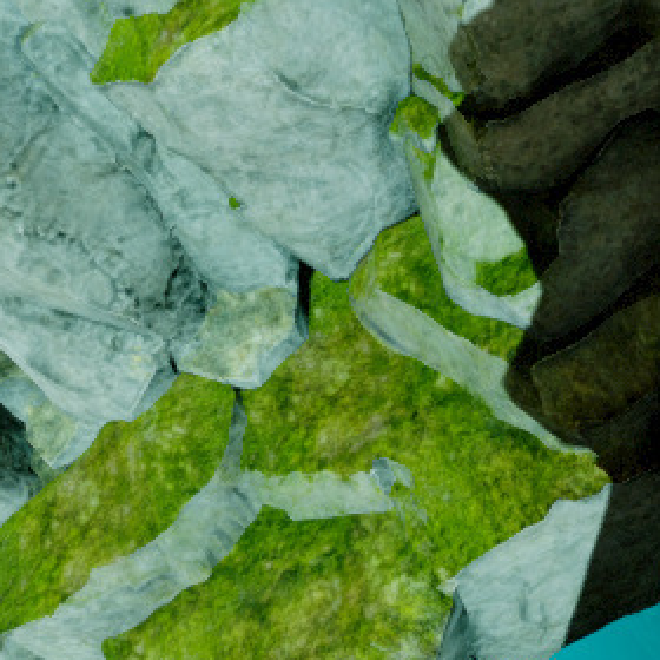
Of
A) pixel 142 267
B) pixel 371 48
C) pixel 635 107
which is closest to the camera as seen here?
pixel 635 107

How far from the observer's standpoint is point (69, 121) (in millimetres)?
6867

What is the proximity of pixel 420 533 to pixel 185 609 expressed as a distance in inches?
102

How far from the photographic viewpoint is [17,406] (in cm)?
920

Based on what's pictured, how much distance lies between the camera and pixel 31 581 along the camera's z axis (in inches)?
311

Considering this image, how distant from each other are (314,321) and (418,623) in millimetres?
2926

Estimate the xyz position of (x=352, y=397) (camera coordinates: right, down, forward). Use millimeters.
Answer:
(165, 557, 7567)

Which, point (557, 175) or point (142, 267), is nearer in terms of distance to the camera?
point (557, 175)

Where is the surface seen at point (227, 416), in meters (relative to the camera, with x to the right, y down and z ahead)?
(-1.06, 0.79, 7.84)

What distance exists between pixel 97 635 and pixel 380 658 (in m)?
3.03

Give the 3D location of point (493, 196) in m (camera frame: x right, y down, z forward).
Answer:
(1.24, -1.07, 6.00)

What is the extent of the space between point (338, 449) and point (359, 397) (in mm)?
523

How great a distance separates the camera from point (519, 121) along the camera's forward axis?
5.23 m

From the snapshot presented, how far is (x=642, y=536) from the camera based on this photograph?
712 cm

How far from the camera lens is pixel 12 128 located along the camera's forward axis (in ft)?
21.2

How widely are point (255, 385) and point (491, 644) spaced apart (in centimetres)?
302

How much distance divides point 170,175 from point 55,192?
1.21 metres

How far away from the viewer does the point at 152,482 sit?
779 centimetres

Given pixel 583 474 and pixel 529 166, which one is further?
pixel 583 474

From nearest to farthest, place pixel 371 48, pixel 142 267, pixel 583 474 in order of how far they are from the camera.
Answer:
pixel 371 48 → pixel 583 474 → pixel 142 267

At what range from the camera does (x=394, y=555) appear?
7.04 metres

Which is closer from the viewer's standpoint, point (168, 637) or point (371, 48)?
point (371, 48)

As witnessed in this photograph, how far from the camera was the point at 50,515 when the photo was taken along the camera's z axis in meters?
8.18
